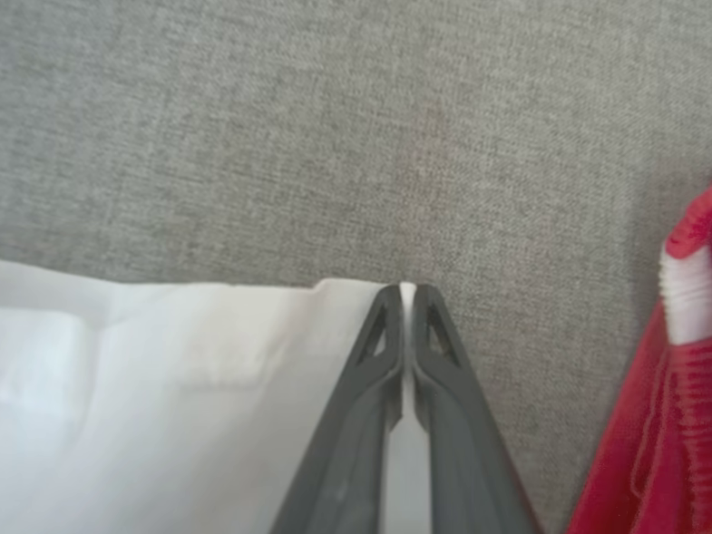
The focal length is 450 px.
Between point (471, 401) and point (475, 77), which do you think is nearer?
point (471, 401)

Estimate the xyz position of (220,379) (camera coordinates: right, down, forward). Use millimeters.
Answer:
(-26, 22, 92)

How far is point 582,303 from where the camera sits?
0.10m

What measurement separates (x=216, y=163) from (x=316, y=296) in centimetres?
3.4

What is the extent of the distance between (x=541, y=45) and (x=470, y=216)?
46 millimetres

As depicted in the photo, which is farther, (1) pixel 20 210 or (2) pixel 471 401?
(1) pixel 20 210

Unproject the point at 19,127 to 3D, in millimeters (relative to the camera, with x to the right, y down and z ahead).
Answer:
(-67, -28, 95)

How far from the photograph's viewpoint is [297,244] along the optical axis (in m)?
0.10

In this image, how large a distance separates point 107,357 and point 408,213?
65 millimetres

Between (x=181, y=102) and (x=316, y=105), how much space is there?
1.08 inches

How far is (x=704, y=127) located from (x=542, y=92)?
0.147 ft

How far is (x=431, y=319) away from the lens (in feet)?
0.28

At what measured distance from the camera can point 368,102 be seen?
0.318 ft

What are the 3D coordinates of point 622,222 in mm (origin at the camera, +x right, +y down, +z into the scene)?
(63, -10, 98)

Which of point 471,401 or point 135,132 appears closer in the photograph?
point 471,401

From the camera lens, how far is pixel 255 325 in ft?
0.30

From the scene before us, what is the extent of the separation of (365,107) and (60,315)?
0.07 m

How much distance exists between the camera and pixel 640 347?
0.307 feet

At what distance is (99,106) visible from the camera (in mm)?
96

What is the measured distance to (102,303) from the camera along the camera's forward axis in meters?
0.09

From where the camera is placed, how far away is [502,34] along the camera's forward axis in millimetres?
99
